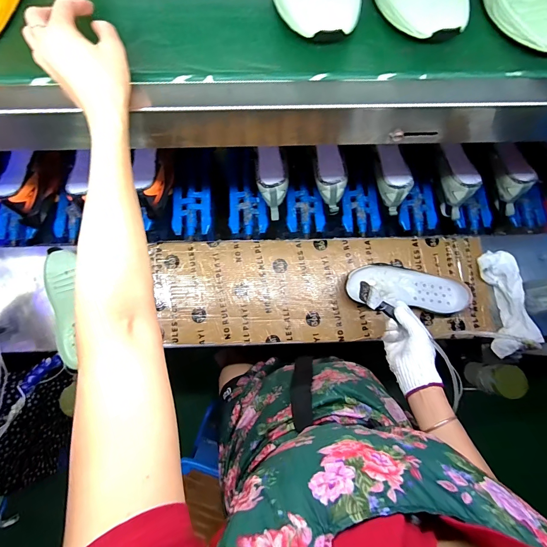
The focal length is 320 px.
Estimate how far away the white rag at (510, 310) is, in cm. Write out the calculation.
Endpoints: (487, 251), (516, 352)
True span ≈ 22.2 cm
Apparent span = √((516 - 487)² + (352 - 251)²) = 105 px
Distance = focal length · true span / apparent span = 320 · 22.2 / 105 = 67.7 cm
